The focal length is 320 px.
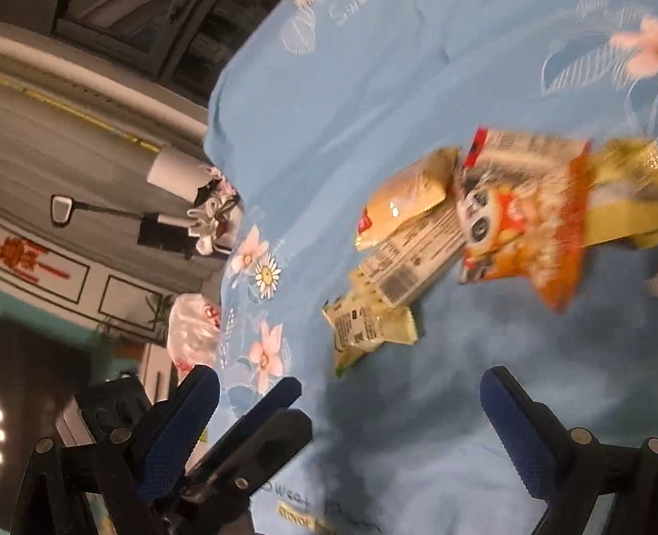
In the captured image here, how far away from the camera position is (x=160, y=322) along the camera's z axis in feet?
6.848

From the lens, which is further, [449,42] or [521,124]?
[449,42]

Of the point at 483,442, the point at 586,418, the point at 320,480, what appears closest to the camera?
the point at 586,418

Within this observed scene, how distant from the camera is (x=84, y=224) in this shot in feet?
4.888

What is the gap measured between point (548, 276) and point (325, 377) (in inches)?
8.35

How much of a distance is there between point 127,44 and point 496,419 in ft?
4.845

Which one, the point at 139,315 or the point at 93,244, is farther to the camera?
the point at 139,315

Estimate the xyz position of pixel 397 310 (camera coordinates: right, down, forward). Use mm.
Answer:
(46, 29, 210)

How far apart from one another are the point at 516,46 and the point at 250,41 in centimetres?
44.3

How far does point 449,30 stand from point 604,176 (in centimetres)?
30.6

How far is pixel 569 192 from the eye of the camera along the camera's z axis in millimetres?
110

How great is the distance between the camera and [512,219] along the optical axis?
0.138 metres

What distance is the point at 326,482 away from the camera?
225 millimetres

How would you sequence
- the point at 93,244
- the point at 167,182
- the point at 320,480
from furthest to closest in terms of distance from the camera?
the point at 93,244 → the point at 167,182 → the point at 320,480

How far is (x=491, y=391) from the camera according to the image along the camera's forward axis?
0.093 meters

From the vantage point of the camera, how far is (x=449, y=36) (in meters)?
0.287

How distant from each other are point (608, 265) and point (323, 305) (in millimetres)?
254

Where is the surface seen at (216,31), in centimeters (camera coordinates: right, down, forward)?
(-42.3, -85.5, 86.4)

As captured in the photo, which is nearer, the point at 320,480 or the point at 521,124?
the point at 521,124

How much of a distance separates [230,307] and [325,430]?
0.999ft

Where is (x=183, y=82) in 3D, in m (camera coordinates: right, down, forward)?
(-0.605, -0.752, 1.041)

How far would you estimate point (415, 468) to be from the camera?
0.173 meters

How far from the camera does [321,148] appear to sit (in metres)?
0.440
